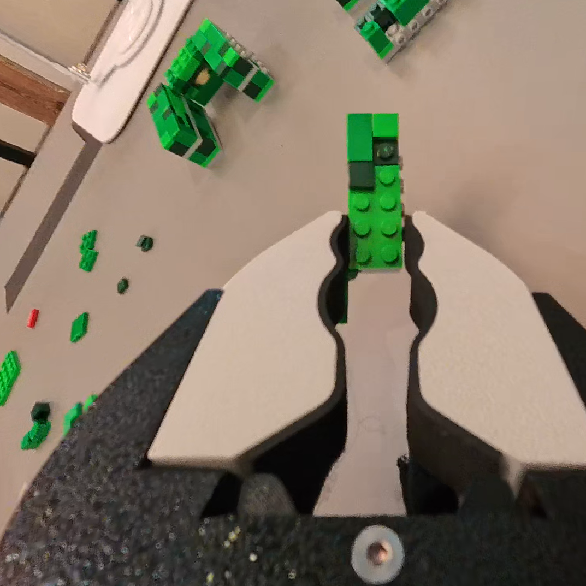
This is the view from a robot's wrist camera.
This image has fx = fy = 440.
[INFO] est. distance the surface at (418, 265) to the surface at (82, 1) (mm): 4020
[INFO] which farther the surface at (418, 265) or the surface at (581, 101): surface at (581, 101)
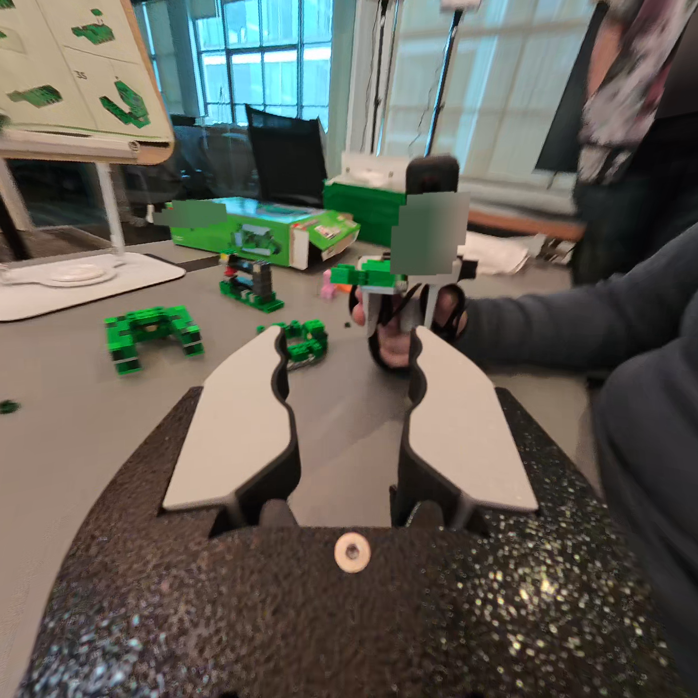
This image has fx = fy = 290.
[INFO] est. distance the surface at (49, 265) to the surface at (68, 19) (mm): 294
[INFO] which farther the surface at (4, 536) or the surface at (516, 96): surface at (516, 96)
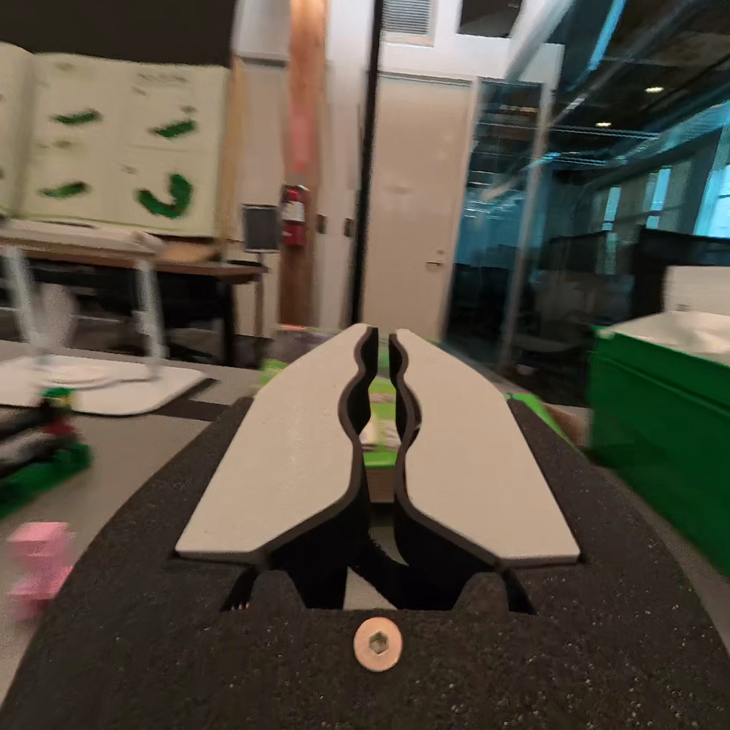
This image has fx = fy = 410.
[INFO] est. distance the surface at (307, 216) to the surface at (349, 210) (mm): 1331
[INFO] which farther the surface at (360, 504) or the surface at (307, 216): surface at (307, 216)
